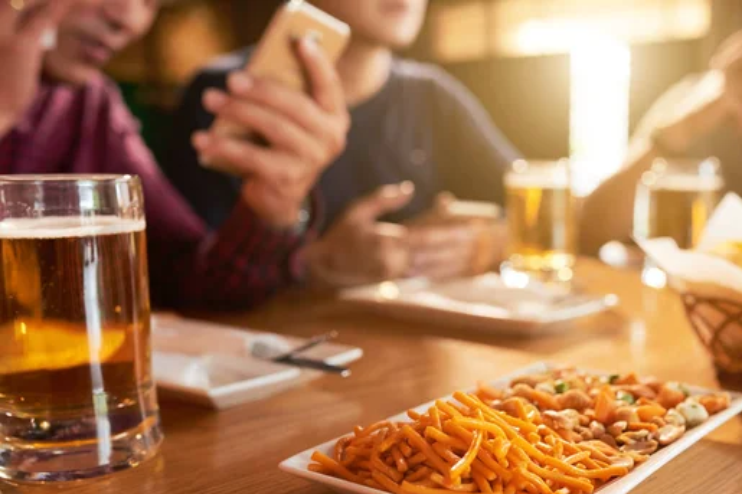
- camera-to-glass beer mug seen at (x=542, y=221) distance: 4ft
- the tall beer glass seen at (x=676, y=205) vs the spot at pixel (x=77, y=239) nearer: The spot at pixel (x=77, y=239)
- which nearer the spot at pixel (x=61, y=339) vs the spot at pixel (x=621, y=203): The spot at pixel (x=61, y=339)
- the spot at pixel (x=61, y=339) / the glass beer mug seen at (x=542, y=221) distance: 2ft
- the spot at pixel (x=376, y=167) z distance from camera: 6ft
